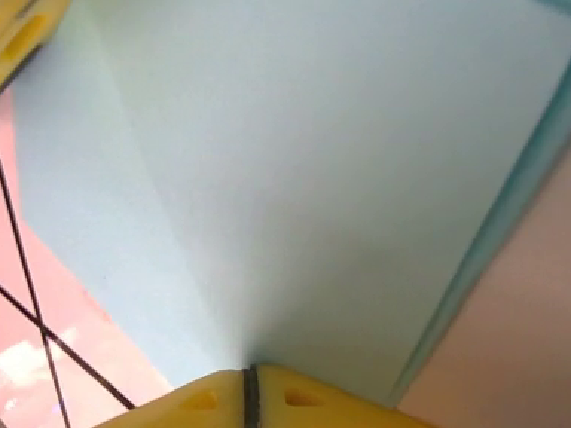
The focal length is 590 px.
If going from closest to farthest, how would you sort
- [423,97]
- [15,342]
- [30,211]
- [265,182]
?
[423,97]
[265,182]
[30,211]
[15,342]

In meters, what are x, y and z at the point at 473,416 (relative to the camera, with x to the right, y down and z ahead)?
(0.021, 0.023, 0.070)

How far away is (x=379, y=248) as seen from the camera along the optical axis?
0.069 metres

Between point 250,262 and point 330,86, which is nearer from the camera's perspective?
point 330,86

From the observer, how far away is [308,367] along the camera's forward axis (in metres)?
0.087

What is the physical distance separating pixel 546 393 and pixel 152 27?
6.6 centimetres

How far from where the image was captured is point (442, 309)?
0.218 feet

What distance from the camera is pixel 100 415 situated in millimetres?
161

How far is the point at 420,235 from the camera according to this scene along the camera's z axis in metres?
0.064

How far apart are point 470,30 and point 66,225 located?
0.101 metres

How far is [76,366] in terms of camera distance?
15.9cm

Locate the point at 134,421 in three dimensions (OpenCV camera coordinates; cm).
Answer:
(-1.9, 2.6, 7.3)

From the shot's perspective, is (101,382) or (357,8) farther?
(101,382)

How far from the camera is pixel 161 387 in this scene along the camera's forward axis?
0.125 metres

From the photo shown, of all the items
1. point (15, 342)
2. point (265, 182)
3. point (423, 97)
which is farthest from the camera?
point (15, 342)

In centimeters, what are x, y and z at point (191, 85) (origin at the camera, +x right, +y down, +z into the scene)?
(-1.3, -1.8, 7.9)

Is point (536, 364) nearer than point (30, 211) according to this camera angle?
Yes

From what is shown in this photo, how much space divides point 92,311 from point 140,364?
0.018m

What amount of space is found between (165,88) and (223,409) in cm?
4.5

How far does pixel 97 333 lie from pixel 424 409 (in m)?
0.089

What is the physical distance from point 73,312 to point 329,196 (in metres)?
0.098

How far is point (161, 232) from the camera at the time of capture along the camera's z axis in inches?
3.94

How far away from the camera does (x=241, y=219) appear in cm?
8.4
